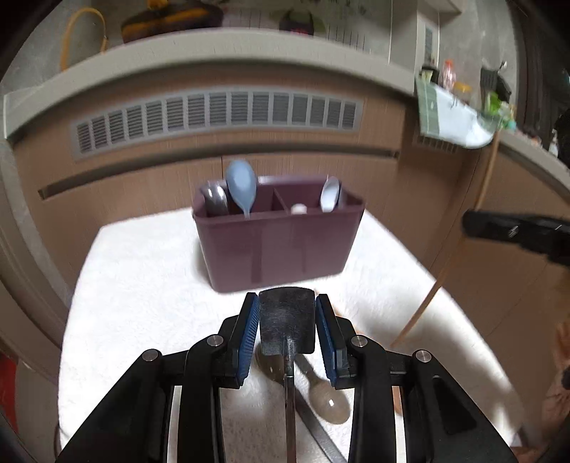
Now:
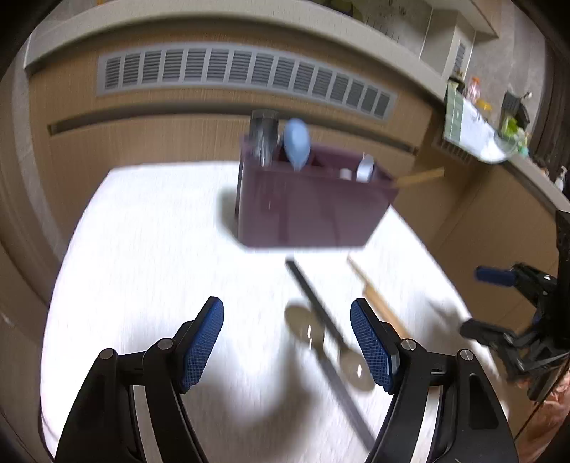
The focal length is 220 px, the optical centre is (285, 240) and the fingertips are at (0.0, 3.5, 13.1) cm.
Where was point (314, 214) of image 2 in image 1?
[278, 253]
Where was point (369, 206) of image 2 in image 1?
[338, 232]
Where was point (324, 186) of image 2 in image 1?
[282, 224]
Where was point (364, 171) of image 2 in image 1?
[328, 197]
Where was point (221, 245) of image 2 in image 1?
[197, 294]
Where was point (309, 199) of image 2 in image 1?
[268, 241]
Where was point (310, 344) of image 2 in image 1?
[280, 380]
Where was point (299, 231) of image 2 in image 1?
[270, 269]
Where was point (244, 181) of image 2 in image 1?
[201, 236]
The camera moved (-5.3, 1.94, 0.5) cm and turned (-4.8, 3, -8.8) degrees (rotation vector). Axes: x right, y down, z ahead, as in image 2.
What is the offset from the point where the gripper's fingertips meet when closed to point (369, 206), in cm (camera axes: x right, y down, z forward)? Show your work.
Same point in image 1: (338, 232)
Lens distortion: too large to triangulate
Estimated depth ≈ 23.6 cm
Right of the camera ≈ 9.6 cm
Down from the camera ≈ -3.9 cm
From the fingertips = (right, down, depth) - fingertips = (9.6, -3.9, 23.6) - (0.0, 3.5, 13.1) = (9.6, -7.4, 10.5) cm
Between the fingers? no
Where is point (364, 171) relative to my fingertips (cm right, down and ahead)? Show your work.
Same point in image 1: (328, 197)
Lens distortion: too large to triangulate
Estimated depth ≈ 27.2 cm
Right of the camera ≈ 10.6 cm
Down from the camera ≈ -9.4 cm
From the fingertips = (right, down, depth) - fingertips = (10.6, -9.4, 27.2) - (0.0, 3.5, 13.1) = (10.6, -12.9, 14.1) cm
Between the fingers? no
